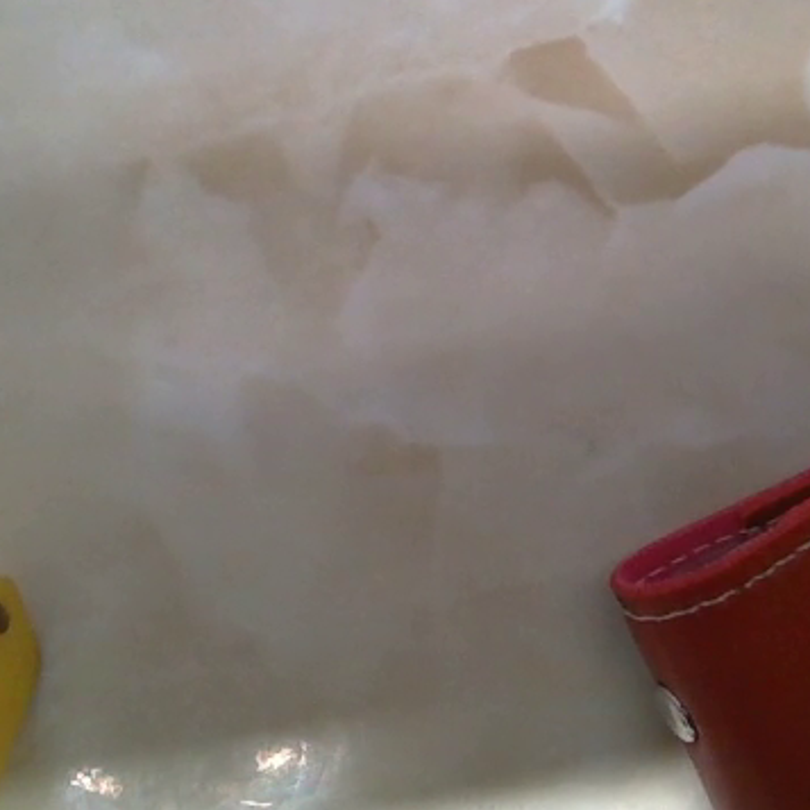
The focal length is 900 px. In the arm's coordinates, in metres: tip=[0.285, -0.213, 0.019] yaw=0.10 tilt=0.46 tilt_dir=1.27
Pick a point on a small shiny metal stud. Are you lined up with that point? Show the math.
Small shiny metal stud: at (670, 706)
Spot straight below the gripper: (455, 602)
Offset right in the picture ~ 0.022 m
Offset up in the picture ~ -0.010 m
Picture right, in the arm's axes = (cos(yaw), sin(yaw)) = (cos(0.10), sin(0.10)) = (0.995, 0.100)
Picture up, in the arm's axes = (-sin(yaw), cos(yaw)) = (-0.100, 0.995)
Move = offset right * picture right + offset up * picture up = 0.022 * (0.995, 0.100) + (-0.010) * (-0.100, 0.995) = (0.023, -0.008) m
Goal = tip + move = (0.285, -0.213) + (0.023, -0.008) = (0.308, -0.221) m
Distance to move = sqrt(0.023**2 + (-0.008)**2) = 0.024 m
Lined up (within 0.02 m)? 0.024 >= 0.02, so no
